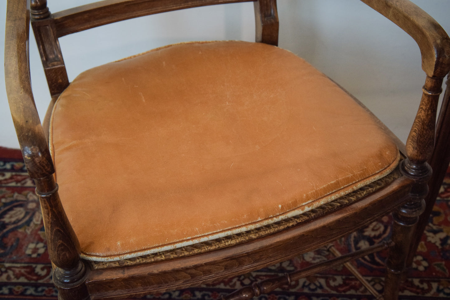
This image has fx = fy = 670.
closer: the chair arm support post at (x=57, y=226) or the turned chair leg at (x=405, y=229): the chair arm support post
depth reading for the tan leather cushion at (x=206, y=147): 85.9cm
